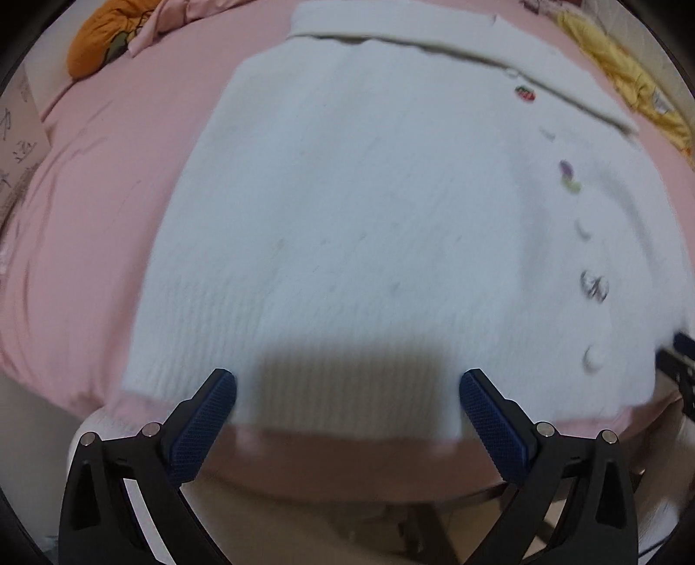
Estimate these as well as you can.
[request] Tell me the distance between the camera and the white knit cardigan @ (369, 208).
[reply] It's 0.135 metres away.
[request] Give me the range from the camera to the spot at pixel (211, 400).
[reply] It's 0.088 metres away.
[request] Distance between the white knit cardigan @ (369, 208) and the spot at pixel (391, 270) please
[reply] Estimated: 0.035 metres.
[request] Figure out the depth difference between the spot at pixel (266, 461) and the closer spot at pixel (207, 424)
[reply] 0.027 metres, approximately.
